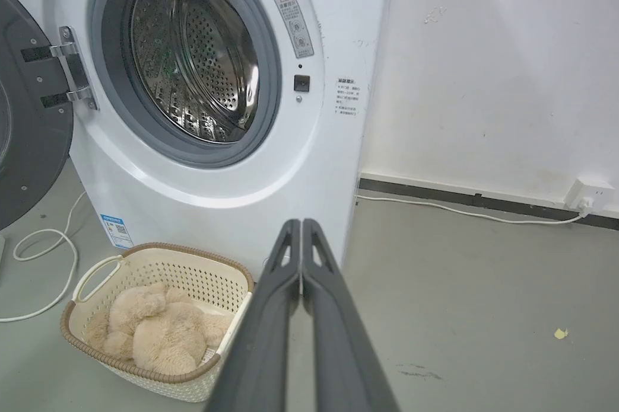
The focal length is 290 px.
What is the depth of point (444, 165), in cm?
95.3
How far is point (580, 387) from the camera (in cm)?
52.8
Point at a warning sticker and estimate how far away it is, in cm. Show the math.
Pixel: (349, 90)
Edges: (346, 115), (349, 78)
Apparent size = √((349 - 346)² + (115 - 78)²) = 37 px
True size ≈ 4.7 cm
Depth = focal length · true size / apparent size = 290 · 4.7 / 37 = 36.8 cm
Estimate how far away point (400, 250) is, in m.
0.841
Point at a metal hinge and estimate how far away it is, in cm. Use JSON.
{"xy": [64, 51], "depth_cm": 48.0}
